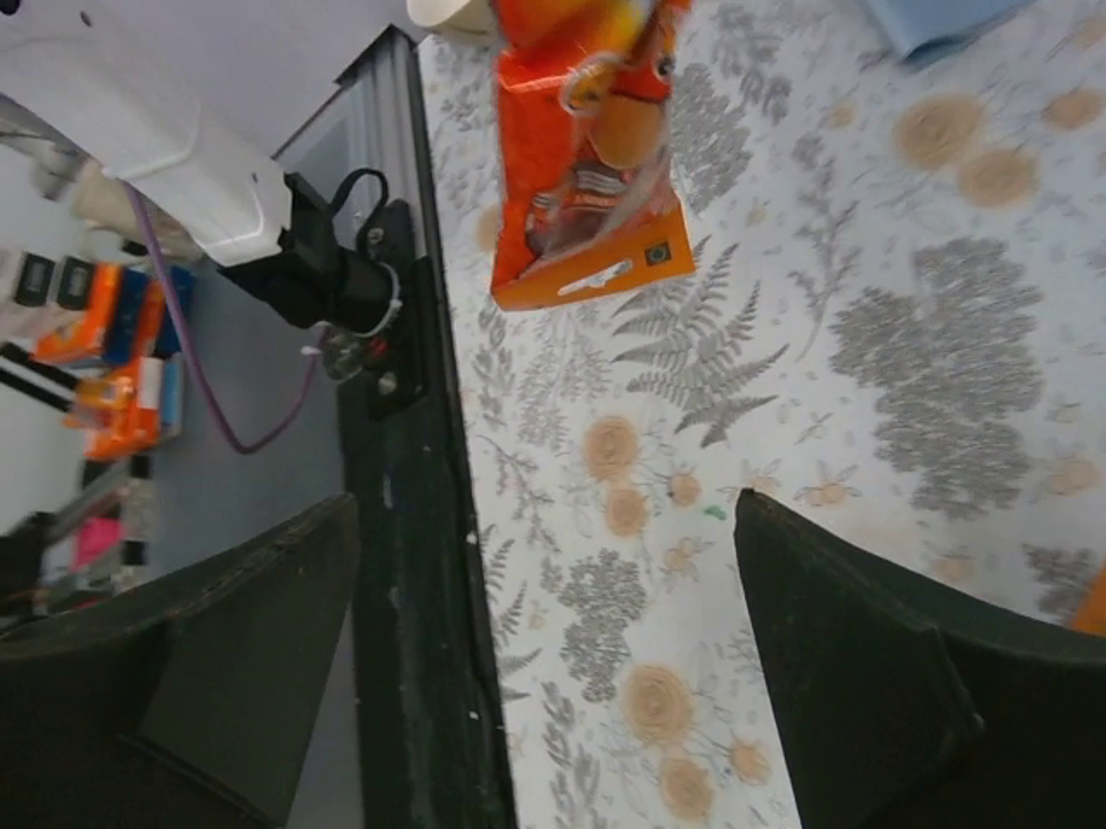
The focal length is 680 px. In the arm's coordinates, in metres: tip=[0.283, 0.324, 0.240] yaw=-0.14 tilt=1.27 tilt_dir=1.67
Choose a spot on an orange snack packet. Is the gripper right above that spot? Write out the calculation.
Orange snack packet: pixel (593, 215)
Going straight down, the gripper lands at: (839, 581)
Gap right in the picture ≈ 0.002 m
Gap up in the picture ≈ 0.084 m
Picture right, in the arm's axes = (cos(yaw), sin(yaw)) = (cos(-0.14), sin(-0.14)) = (0.990, -0.140)
Picture up, in the arm's axes = (-sin(yaw), cos(yaw)) = (0.140, 0.990)
Move = gap right × picture right + gap up × picture up = 0.002 × (0.990, -0.140) + 0.084 × (0.140, 0.990) = (0.014, 0.083) m
New position = tip + move = (0.283, 0.324) + (0.014, 0.083) = (0.297, 0.407) m
Distance to move = √(0.014² + 0.083²) = 0.084 m
Lined up (within 0.02 m)? 0.084 ≥ 0.02, so no
